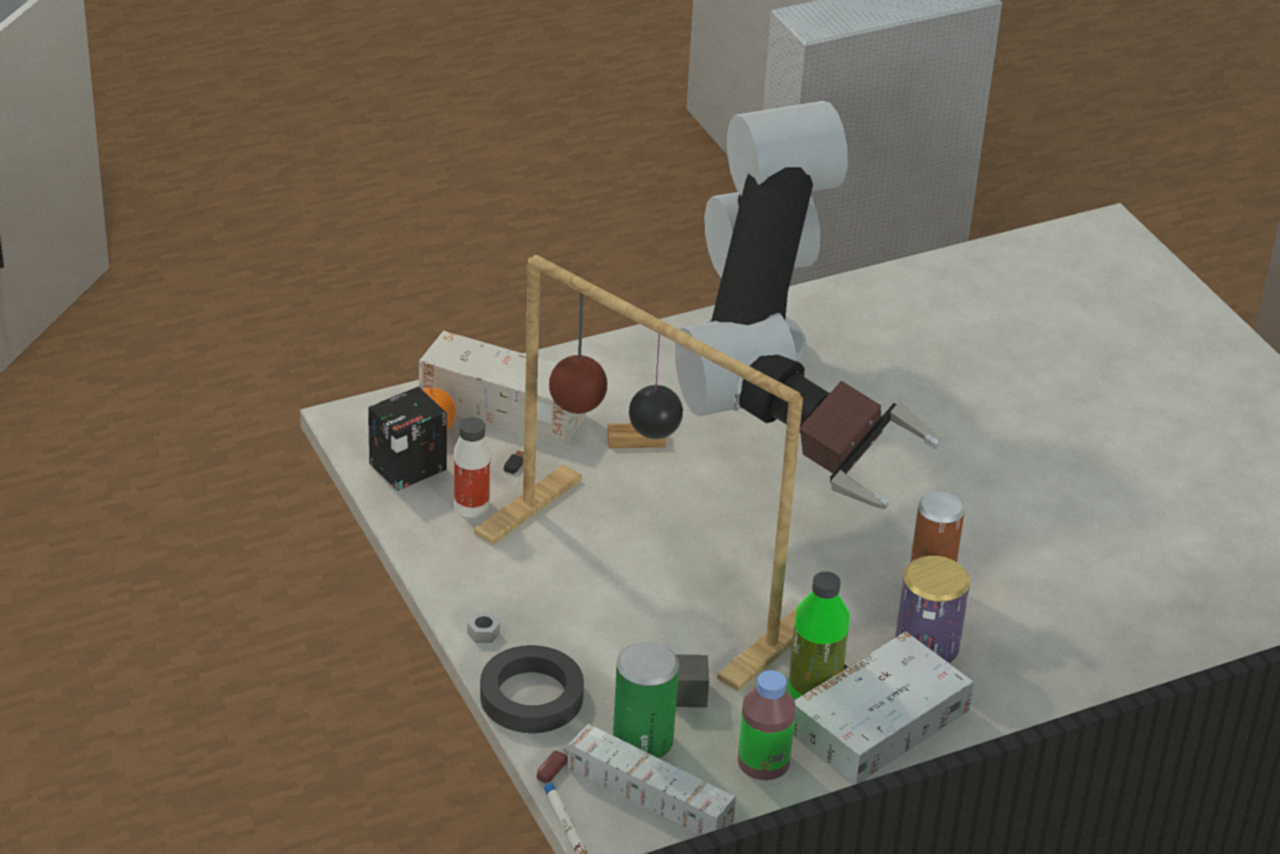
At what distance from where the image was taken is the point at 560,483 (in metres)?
3.32

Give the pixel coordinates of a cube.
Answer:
[693, 681]

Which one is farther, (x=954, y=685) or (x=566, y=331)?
(x=566, y=331)

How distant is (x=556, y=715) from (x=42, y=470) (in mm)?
1856

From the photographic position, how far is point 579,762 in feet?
9.68

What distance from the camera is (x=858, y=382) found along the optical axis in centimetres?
351.8

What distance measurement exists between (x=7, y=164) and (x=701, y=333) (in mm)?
1876

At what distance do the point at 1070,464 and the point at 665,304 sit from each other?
1.73 metres

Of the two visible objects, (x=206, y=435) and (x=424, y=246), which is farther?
(x=424, y=246)

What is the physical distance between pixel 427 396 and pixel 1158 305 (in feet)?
3.34

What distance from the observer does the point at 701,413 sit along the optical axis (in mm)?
3177

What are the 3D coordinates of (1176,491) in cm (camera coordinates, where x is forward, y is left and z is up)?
(337.6, -65.4, -7.9)

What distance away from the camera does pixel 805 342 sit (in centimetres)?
352.6

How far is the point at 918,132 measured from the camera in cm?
495.0

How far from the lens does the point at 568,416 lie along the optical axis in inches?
132.79

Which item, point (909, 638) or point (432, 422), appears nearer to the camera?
point (909, 638)

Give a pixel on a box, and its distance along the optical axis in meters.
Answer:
[407, 438], 3.274 meters

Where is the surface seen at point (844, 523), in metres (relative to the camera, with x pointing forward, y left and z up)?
(3.303, -0.244, -0.115)

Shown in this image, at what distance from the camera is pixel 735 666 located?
3086 mm
